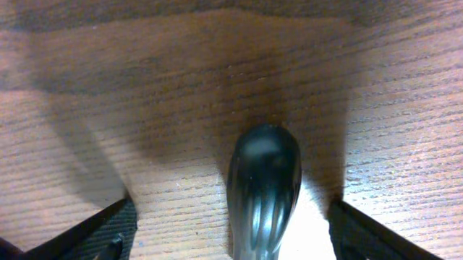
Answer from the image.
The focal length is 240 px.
From where this photo was taken, how far away is the screwdriver seen at x=264, y=183?

About 6.3 cm

how far to strafe and how far to raise or lower to aim at the screwdriver seen at x=264, y=183

Right by 0.9 cm, up by 3.2 cm

